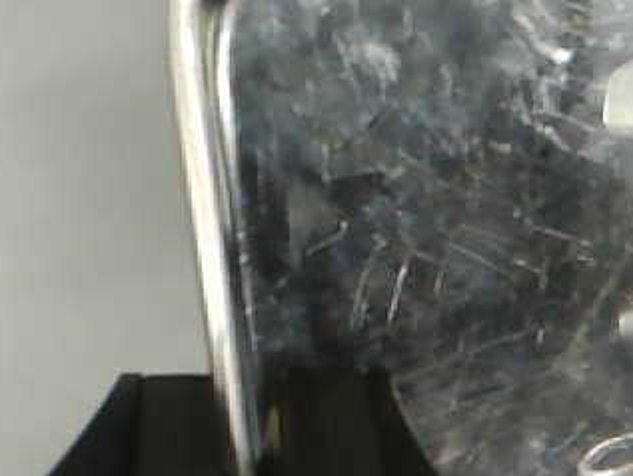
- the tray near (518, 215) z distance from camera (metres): 0.16
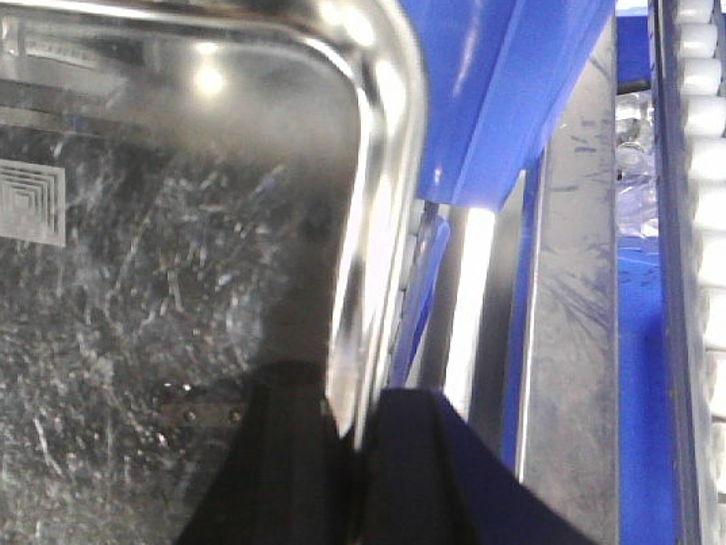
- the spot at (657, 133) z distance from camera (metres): 0.44
